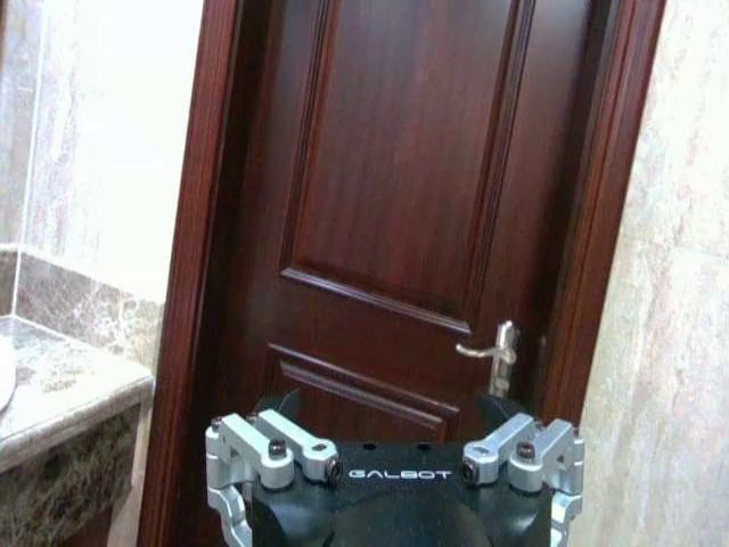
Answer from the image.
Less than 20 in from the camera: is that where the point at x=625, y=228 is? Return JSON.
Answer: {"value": false}
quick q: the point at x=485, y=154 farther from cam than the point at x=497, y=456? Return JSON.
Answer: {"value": true}
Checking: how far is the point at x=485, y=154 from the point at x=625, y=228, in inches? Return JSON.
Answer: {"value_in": 10.4}
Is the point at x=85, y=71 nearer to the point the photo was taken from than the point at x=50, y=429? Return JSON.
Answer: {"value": false}
